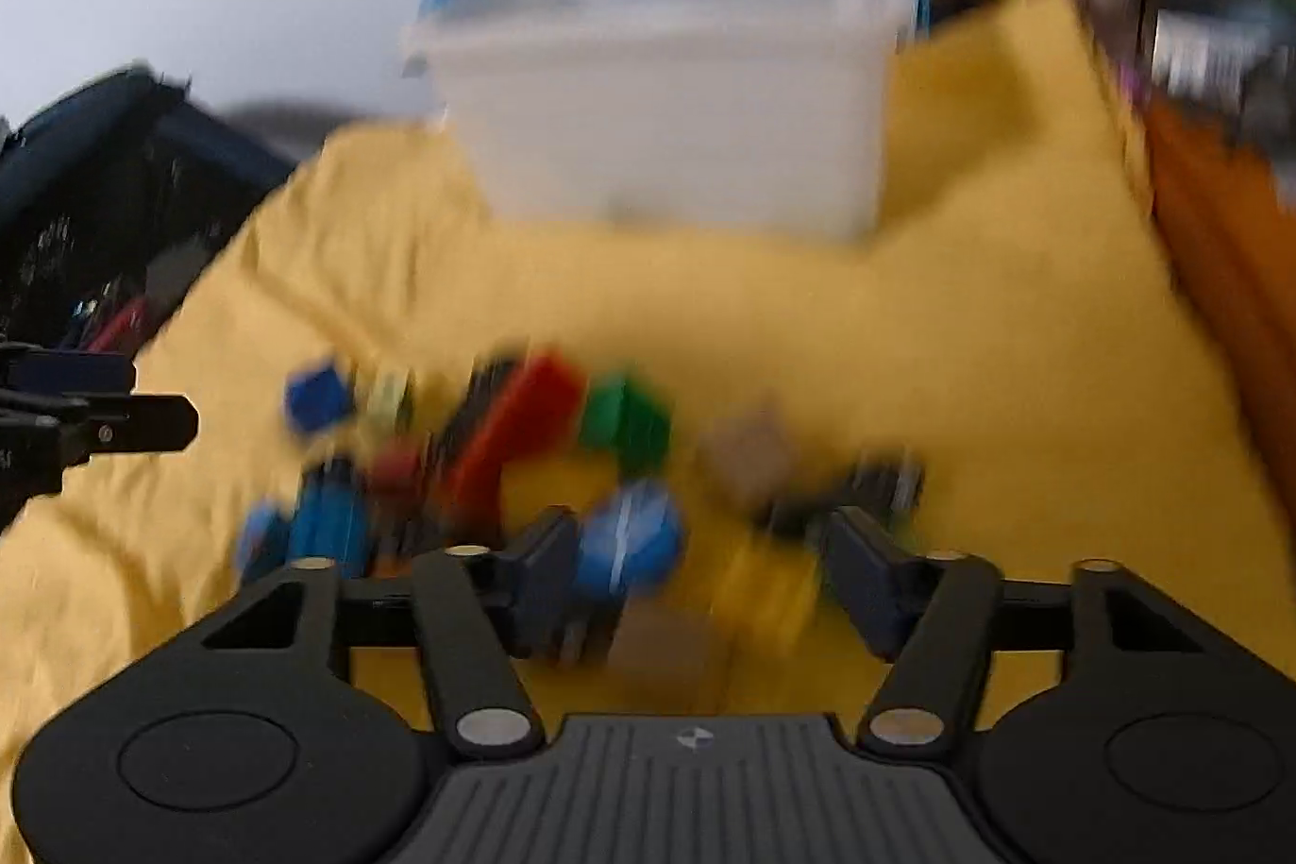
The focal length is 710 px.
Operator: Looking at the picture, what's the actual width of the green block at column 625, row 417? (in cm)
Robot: 3.9 centimetres
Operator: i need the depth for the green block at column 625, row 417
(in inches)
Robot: 10.4 inches
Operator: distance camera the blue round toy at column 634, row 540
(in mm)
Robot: 215 millimetres
